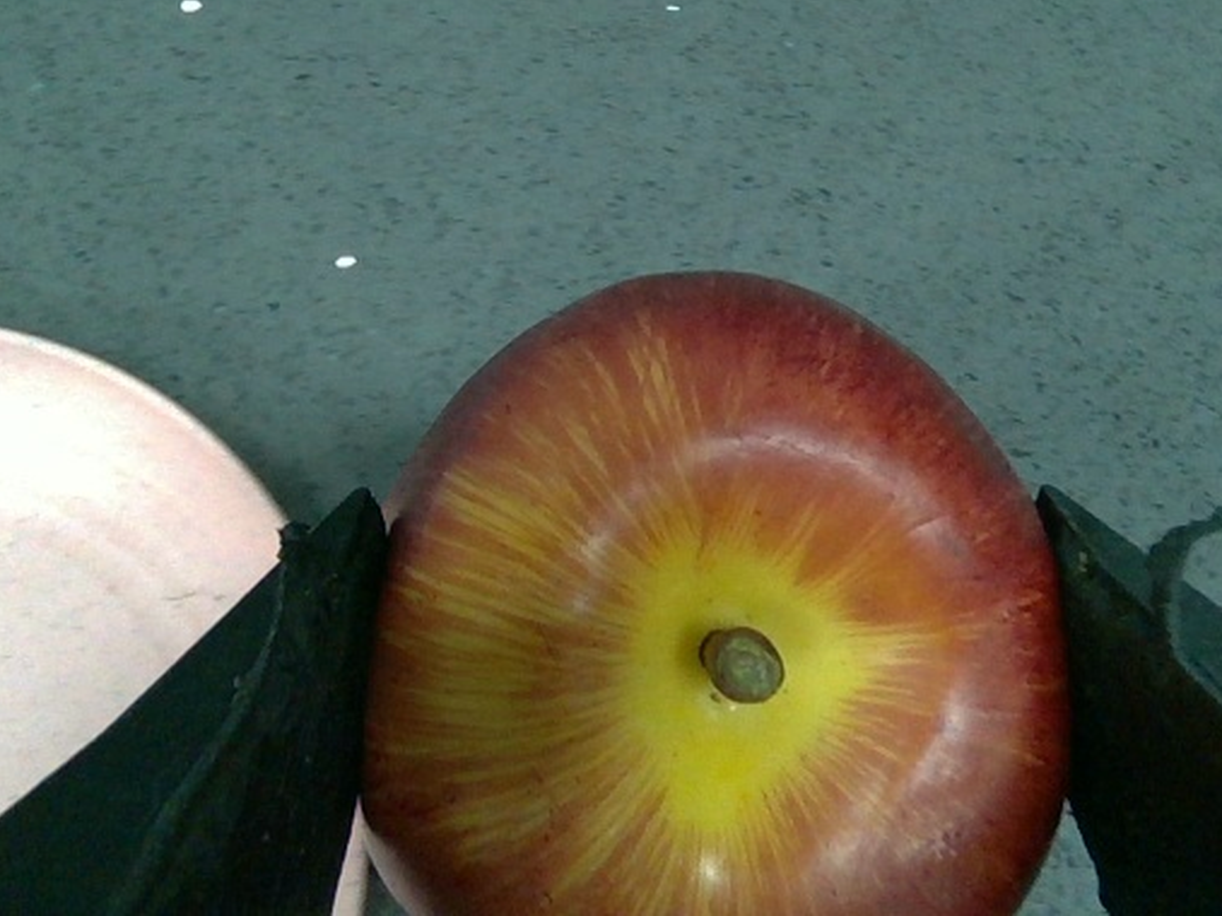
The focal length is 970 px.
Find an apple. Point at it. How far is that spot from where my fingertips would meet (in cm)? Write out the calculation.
Where the fingertips would meet: pixel (703, 527), depth ≈ 10.2 cm
Apple: pixel (717, 603), depth ≈ 8.3 cm
Ahead = object depth - fingertip depth = 8.3 - 10.2 = -1.9 cm
Right of the fingertips ≈ -0.1 cm
Down from the fingertips ≈ 0.3 cm
Total distance = √(ahead² + right² + down²) = √((-1.9)² + (-0.1)² + 0.3²) = 1.9 cm
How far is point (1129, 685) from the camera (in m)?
0.080
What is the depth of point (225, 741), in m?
0.066
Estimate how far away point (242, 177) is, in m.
0.272
